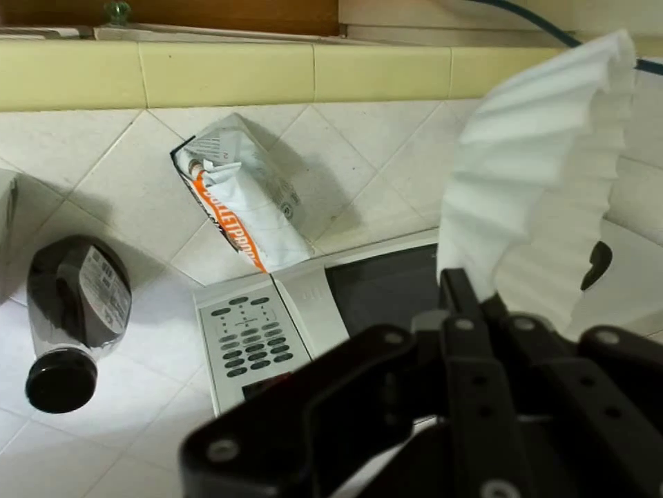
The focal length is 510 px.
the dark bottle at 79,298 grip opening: 7.8 cm
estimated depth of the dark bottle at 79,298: 39.4 cm
